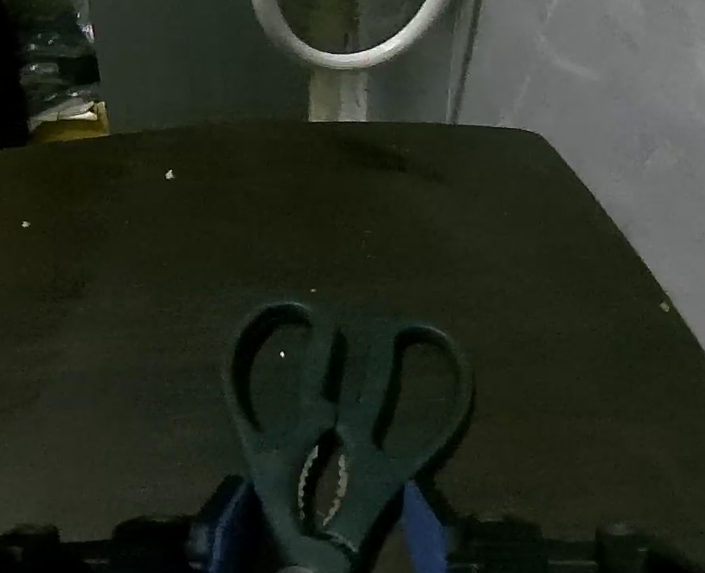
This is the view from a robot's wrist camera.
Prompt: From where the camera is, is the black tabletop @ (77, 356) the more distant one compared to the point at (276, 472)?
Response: yes

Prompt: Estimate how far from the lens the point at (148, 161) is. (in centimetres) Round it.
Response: About 34 centimetres from the camera.

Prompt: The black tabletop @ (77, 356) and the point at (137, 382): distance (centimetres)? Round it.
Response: Just about 3 centimetres.

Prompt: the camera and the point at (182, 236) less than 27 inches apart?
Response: yes

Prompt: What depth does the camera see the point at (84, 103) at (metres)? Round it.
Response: Roughly 1.41 metres.

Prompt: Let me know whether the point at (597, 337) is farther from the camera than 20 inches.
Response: no

